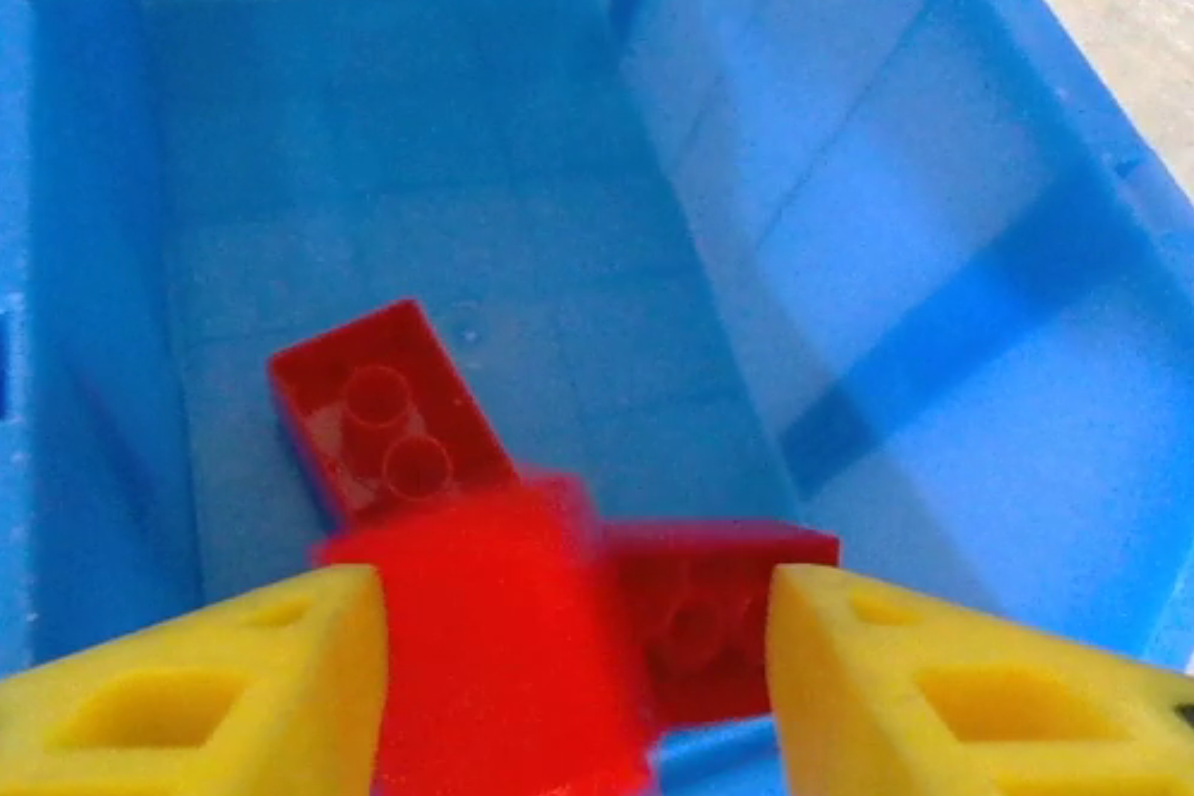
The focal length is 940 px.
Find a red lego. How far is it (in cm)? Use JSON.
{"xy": [384, 423], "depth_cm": 17.2}
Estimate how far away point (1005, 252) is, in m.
0.146
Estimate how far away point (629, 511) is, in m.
0.203
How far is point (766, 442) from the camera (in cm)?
21.7
